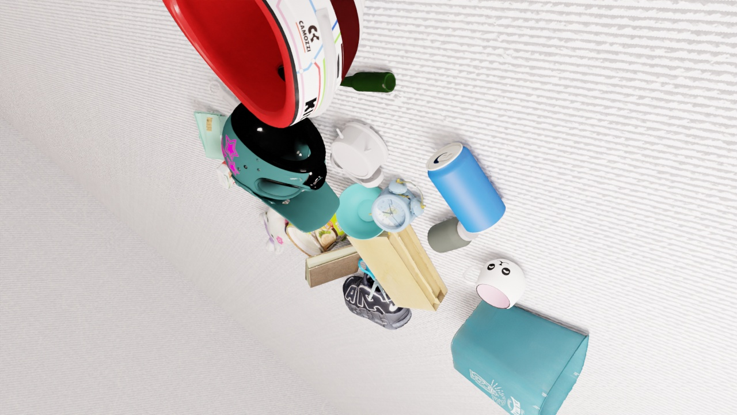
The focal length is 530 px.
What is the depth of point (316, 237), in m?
1.284
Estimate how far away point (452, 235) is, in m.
0.986
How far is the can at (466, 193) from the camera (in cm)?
88.2
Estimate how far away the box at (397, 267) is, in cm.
121.4
